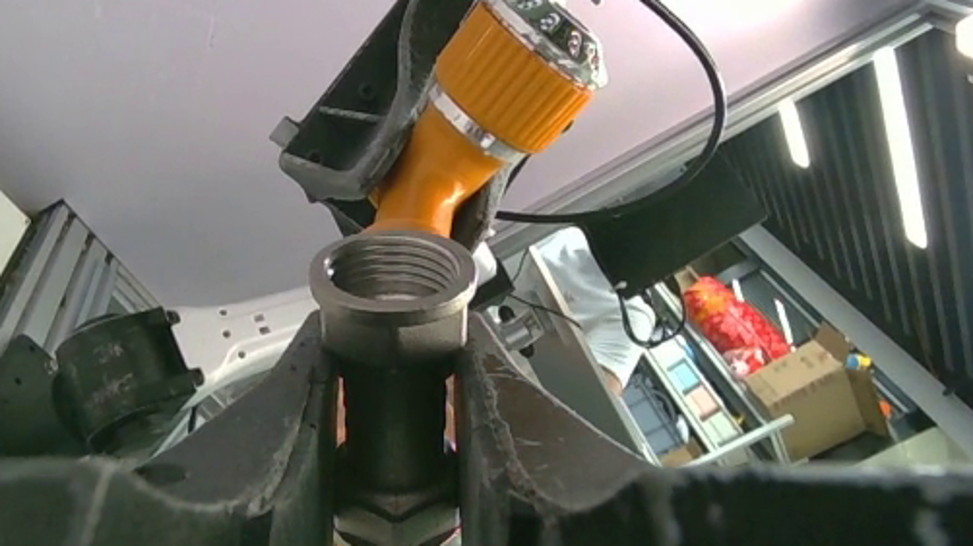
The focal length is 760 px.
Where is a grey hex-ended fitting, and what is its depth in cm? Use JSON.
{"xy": [376, 283], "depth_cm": 12.8}
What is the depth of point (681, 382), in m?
4.415
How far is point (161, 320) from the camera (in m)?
0.515
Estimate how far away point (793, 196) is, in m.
4.601
